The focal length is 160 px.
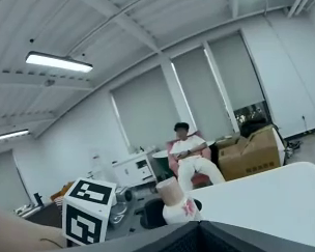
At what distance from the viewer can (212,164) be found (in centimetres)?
166.4

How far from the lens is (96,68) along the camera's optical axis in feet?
11.074

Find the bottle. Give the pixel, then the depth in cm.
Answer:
(176,192), 21.0 cm

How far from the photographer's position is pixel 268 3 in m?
2.053

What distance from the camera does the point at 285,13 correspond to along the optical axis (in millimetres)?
2113

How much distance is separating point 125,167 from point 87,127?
67.29 inches

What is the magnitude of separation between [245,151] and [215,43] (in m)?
2.447

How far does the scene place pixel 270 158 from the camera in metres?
1.443

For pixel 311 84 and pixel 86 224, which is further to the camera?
pixel 311 84

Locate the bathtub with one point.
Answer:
(296, 198)

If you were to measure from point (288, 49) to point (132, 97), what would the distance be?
137.92 inches

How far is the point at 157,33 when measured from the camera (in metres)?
2.890

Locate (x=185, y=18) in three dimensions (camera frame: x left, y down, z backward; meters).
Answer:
(-0.386, -1.955, -2.566)

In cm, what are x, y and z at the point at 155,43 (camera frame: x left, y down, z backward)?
(11.1, -163.8, -303.5)

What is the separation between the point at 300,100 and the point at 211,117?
1853mm

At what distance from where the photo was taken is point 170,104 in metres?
3.397

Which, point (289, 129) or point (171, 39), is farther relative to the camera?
point (171, 39)

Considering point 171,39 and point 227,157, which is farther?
point 171,39

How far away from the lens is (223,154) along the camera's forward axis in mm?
1927
